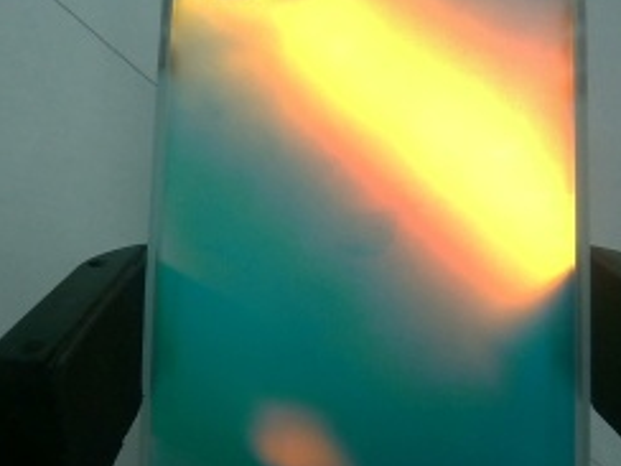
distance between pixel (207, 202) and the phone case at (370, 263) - 1 inch
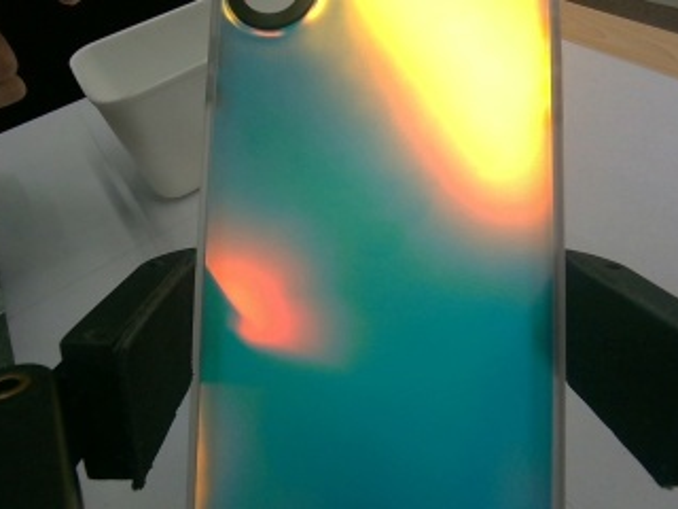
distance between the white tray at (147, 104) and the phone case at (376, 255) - 10 inches
